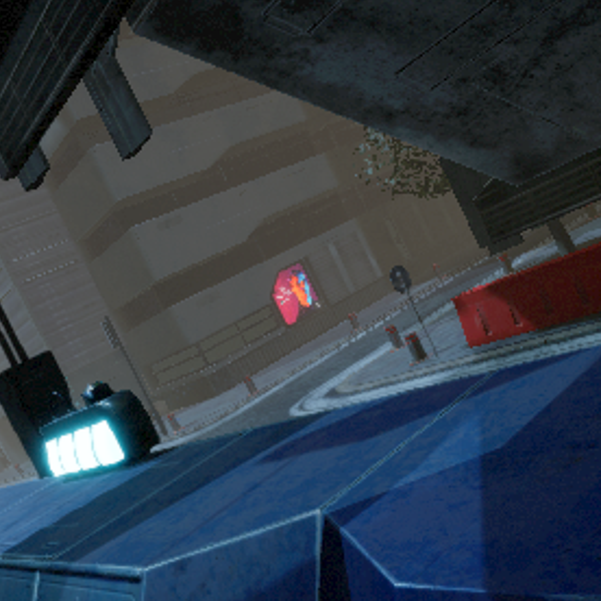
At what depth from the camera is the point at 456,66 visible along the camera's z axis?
8.03 meters

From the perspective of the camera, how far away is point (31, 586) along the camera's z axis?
8.40 feet

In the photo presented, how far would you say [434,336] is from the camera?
51.9 feet

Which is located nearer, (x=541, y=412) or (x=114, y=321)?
(x=541, y=412)

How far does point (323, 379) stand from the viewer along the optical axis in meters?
17.2

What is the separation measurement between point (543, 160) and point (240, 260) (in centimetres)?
1902

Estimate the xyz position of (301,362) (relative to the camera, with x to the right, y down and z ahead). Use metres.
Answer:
(-0.06, 2.00, 22.14)

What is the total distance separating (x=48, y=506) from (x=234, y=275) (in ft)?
78.5

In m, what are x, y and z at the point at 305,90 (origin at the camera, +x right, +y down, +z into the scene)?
(-0.02, -2.23, 8.12)

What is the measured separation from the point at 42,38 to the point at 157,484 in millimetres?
3909

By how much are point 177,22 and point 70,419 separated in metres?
4.33

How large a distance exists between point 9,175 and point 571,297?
28.0 ft

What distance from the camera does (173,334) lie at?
24384mm

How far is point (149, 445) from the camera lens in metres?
3.88

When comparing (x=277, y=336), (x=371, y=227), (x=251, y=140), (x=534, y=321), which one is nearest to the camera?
(x=534, y=321)

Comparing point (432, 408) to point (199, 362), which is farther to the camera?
point (199, 362)

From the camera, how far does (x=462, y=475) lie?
160 cm

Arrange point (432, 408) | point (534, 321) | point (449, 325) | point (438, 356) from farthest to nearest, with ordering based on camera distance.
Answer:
point (449, 325) > point (438, 356) > point (534, 321) > point (432, 408)

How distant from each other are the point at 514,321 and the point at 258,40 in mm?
6970

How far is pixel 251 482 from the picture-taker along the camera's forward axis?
2.33 m

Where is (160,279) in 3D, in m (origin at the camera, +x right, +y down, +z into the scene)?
(-4.94, -0.69, 24.10)

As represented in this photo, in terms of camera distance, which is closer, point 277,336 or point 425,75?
point 425,75

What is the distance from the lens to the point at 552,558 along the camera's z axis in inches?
43.9
